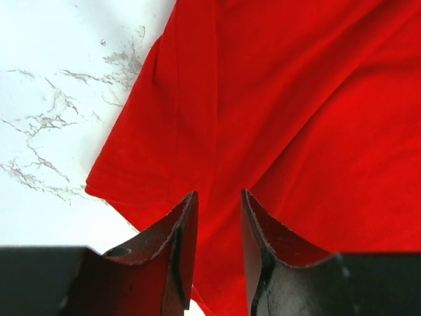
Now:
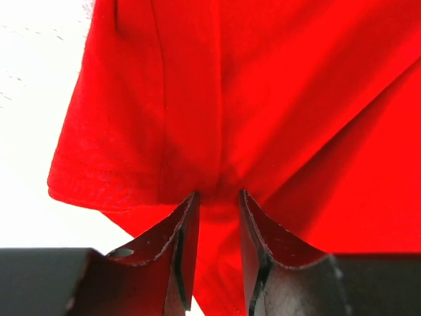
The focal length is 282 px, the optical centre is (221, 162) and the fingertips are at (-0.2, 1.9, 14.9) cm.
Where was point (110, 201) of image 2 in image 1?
[132, 197]
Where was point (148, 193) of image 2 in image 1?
[160, 193]
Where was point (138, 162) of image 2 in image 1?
[156, 168]
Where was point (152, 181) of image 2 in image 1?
[164, 184]
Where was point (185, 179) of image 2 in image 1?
[184, 183]
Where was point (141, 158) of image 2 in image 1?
[156, 166]
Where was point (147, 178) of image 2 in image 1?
[161, 181]
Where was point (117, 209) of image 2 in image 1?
[136, 203]
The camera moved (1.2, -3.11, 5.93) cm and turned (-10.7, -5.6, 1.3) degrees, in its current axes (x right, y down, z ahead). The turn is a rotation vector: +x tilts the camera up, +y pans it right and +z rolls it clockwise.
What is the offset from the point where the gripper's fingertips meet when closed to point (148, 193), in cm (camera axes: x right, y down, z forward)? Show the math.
In image 1: (160, 193)
Lens distortion: small
Corrected for the turn = (160, 193) rotated by (10.7, 5.6, -1.3) degrees = (189, 141)
Shift in y = 141 - 193 = -52 px
Pixels from centre = 141 - 162 = -21 px
Depth = (focal length · move down - pixels from centre · move ahead) / shift = (282 · (-3.11) - (-21) · 5.93) / (-52) = (-877.02 - (-124.53)) / (-52) = -752.49 / (-52) = 14.5 cm
Right of the camera = (x - centre x) · depth / focal length = (148 - 221) · 14.5 / 282 = -3.8 cm
Down from the camera = (y - centre y) · depth / focal length = (193 - 162) · 14.5 / 282 = 1.6 cm
Offset = (right, down, depth) - fingertips = (-3.8, 1.6, 14.5) - (-0.2, 1.9, 14.9) = (-3.6, -0.3, -0.4) cm
Would the fingertips close on that exact spot? maybe
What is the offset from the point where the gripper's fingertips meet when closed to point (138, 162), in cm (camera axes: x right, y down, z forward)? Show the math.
In image 1: (156, 168)
Lens distortion: small
Corrected for the turn = (156, 168) rotated by (10.7, 5.6, -1.3) degrees = (183, 116)
Shift in y = 116 - 162 = -46 px
Pixels from centre = 116 - 162 = -46 px
Depth = (focal length · move down - pixels from centre · move ahead) / shift = (282 · (-3.11) - (-46) · 5.93) / (-46) = (-877.02 - (-272.78)) / (-46) = -604.24 / (-46) = 13.1 cm
Right of the camera = (x - centre x) · depth / focal length = (138 - 221) · 13.1 / 282 = -3.9 cm
Down from the camera = (y - centre y) · depth / focal length = (162 - 162) · 13.1 / 282 = 0.0 cm
Offset = (right, down, depth) - fingertips = (-3.9, 0.0, 13.1) - (-0.2, 1.9, 14.9) = (-3.7, -1.9, -1.8) cm
Would the fingertips close on that exact spot? no
